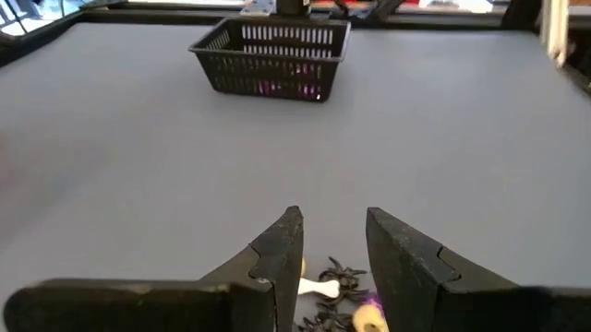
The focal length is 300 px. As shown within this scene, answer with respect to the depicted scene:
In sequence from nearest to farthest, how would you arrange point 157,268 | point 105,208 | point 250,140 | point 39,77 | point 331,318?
point 331,318 → point 157,268 → point 105,208 → point 250,140 → point 39,77

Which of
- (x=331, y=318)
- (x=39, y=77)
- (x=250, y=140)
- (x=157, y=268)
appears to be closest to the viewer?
(x=331, y=318)

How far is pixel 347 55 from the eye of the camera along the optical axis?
0.401m

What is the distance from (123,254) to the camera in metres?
0.184

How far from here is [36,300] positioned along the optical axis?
0.118ft

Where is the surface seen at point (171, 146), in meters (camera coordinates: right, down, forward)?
(-0.112, -0.020, 0.264)

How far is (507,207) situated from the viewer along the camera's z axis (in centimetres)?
21.1

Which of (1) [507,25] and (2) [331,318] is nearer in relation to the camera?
(2) [331,318]

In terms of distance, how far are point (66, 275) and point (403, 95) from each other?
32.5cm

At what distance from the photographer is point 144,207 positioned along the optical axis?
0.213 m

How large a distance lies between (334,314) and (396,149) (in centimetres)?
15.3

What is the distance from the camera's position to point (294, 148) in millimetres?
260

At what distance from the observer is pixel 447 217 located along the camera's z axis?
0.669 ft

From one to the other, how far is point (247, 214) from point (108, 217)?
3.82 inches

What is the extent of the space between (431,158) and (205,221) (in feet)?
0.612

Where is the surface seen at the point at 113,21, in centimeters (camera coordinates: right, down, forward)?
(-32.0, -25.5, 51.1)

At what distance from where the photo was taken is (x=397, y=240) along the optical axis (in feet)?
0.251

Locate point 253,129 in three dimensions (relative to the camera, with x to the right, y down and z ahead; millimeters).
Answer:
(-42, -37, 281)

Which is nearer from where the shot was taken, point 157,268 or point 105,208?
point 157,268

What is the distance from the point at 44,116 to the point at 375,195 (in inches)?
13.05

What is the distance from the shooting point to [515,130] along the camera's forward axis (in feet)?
0.914

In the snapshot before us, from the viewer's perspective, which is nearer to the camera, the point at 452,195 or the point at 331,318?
the point at 331,318

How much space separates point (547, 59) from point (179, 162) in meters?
0.475
